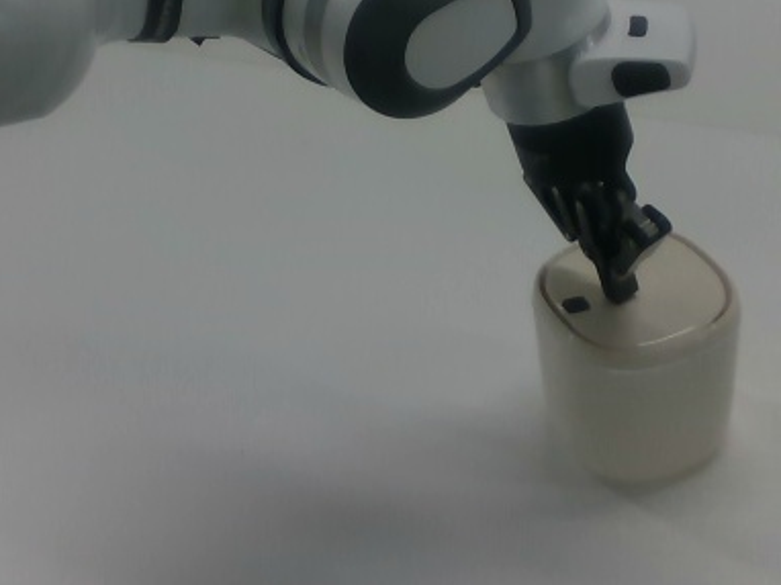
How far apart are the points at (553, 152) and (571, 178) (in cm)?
2.3
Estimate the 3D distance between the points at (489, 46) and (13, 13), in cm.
25.6
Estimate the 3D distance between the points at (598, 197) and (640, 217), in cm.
2.9
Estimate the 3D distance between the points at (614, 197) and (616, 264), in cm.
6.3
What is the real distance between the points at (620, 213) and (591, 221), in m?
0.026
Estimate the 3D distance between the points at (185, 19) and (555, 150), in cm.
23.7
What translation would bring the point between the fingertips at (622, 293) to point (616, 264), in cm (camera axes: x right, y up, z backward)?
-1.5, 2.5, 5.2
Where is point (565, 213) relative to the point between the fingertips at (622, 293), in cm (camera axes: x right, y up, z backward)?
-4.7, 5.8, 4.0
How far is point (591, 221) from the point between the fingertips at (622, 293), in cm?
9.1
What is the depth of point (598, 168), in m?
0.764
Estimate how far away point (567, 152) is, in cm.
75.6
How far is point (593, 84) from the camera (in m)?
0.721
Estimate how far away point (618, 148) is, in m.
0.767
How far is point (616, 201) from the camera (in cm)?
77.5
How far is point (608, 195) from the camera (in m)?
0.775
